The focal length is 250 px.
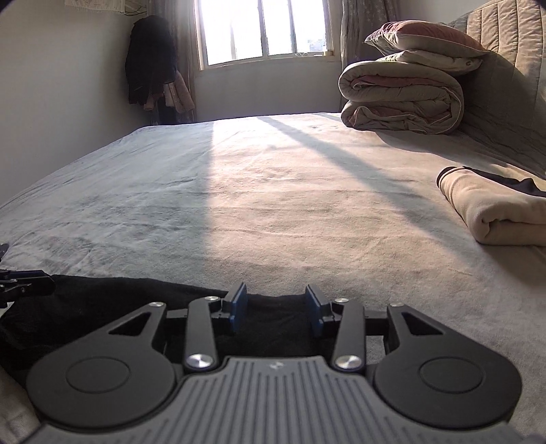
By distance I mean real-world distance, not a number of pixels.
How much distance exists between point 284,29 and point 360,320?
2.803 meters

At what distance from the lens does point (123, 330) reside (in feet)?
0.216

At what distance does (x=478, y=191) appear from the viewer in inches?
9.61

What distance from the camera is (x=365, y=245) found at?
0.261m

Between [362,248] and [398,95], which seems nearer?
[362,248]

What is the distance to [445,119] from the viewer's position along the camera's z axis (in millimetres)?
718

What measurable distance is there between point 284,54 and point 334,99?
0.703 m

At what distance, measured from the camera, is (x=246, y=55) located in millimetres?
2203

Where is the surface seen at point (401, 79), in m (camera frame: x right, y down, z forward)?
(0.465, -0.539, 0.733)

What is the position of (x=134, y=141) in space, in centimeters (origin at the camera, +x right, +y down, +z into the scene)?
(-79.0, -47.9, 121.6)

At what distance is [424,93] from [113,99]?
249.7 centimetres

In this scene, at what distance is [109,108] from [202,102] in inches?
38.99

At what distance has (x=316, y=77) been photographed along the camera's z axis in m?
2.098

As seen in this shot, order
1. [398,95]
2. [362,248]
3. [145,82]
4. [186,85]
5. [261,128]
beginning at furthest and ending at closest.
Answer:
[186,85] → [145,82] → [261,128] → [398,95] → [362,248]

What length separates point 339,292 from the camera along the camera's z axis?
203mm

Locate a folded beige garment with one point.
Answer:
(495, 212)

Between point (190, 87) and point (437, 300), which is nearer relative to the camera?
point (437, 300)

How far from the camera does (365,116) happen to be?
828 millimetres
